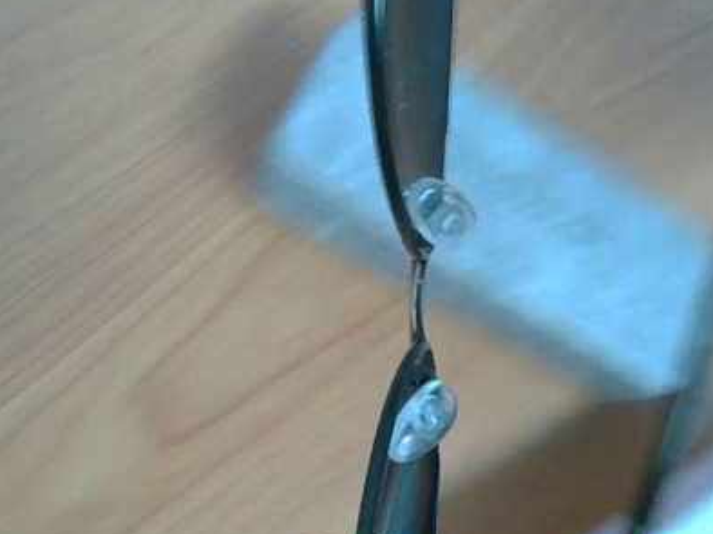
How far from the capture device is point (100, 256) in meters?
0.221

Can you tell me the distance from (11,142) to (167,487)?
11.8 cm

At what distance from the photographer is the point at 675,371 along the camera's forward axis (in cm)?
24.6

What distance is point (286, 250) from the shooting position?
0.245 metres

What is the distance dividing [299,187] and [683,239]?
5.79 inches

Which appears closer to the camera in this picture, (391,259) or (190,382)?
(190,382)

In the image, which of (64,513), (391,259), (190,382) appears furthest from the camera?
(391,259)

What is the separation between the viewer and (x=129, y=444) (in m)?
0.208

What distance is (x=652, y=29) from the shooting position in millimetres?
345

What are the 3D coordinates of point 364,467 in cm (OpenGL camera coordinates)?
(0.3, -6.7, -23.2)

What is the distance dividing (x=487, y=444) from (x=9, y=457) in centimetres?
15.7

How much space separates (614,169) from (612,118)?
2.4 cm

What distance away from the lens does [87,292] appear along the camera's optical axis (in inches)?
8.53

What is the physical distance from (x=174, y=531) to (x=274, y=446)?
0.131 ft

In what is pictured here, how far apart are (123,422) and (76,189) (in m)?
0.076

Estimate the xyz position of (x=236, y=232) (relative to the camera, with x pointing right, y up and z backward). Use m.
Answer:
(-0.041, 0.011, -0.240)

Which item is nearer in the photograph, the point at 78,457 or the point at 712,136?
the point at 78,457

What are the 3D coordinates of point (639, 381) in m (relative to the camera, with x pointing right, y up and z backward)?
(0.096, -0.039, -0.239)

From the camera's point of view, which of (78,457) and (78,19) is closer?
(78,457)

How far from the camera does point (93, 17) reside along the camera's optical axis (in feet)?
0.803

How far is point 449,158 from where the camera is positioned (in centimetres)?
23.7

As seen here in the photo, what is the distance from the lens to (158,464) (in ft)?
0.685

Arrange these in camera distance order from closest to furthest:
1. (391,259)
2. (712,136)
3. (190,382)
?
(190,382), (391,259), (712,136)
